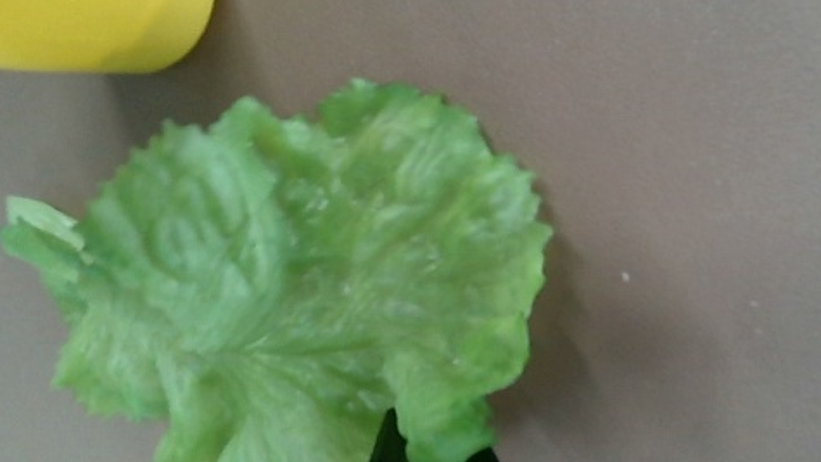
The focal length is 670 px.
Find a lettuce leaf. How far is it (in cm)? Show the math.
Pixel: (275, 282)
Endpoints: (56, 384), (537, 220)
Size in pixels = √((537 − 56)² + (384 − 220)²) = 508 px
Physical size ≈ 12.0 cm
Distance from the camera = focal length × physical size / size in pixels = 670 × 12.0 / 508 = 15.8 cm
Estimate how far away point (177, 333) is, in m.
0.151
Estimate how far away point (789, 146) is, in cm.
12.7
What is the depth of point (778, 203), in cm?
13.0
